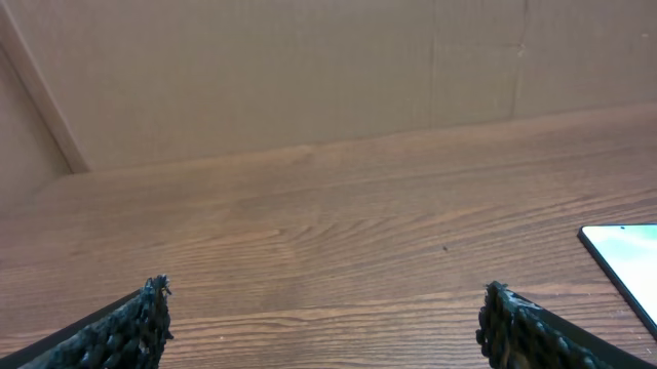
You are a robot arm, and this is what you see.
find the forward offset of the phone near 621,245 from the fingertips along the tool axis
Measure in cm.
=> 17.6 cm
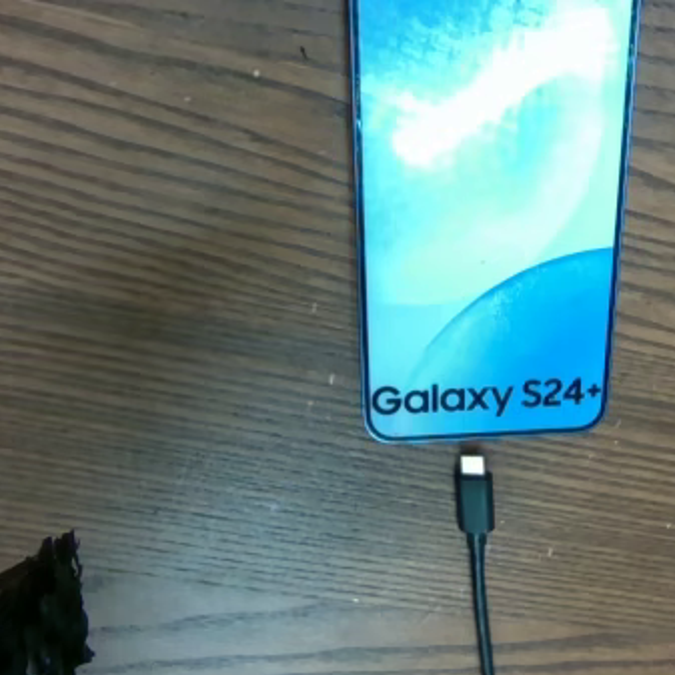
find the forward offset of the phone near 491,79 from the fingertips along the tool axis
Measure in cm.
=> 11.7 cm
